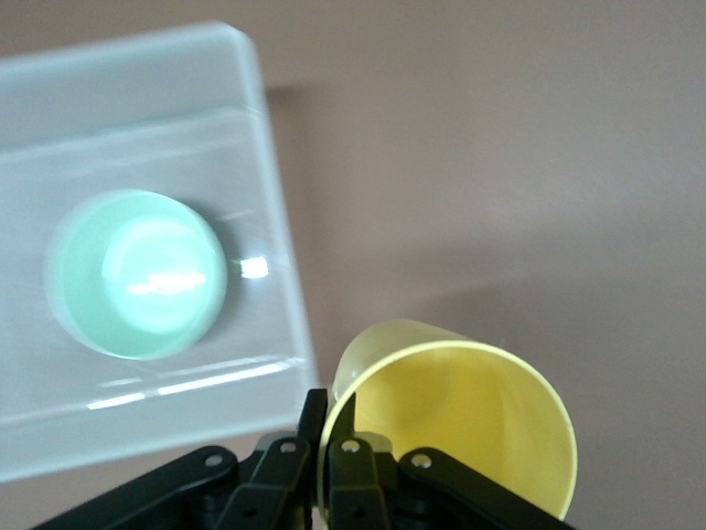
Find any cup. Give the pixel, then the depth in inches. (475, 420), 7.3 inches
